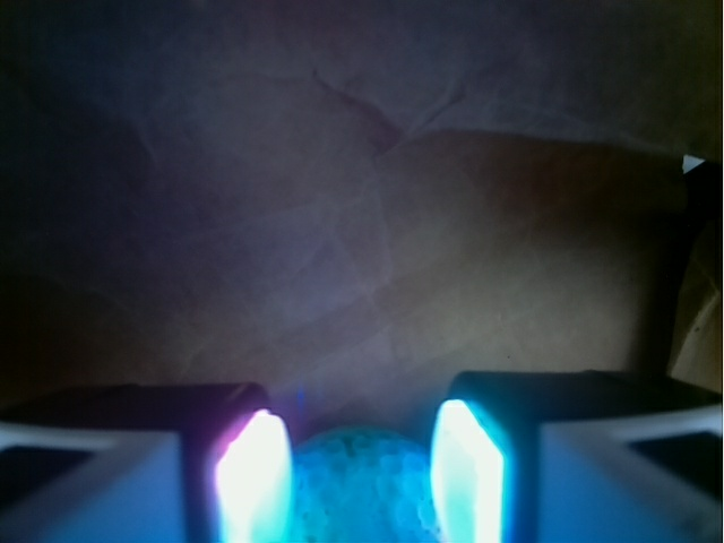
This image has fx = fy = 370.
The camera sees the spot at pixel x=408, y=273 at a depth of 0.087 m.
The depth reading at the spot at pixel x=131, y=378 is 0.074 m.
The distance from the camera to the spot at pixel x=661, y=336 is 0.090 m.
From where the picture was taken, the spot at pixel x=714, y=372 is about 0.086 m away.
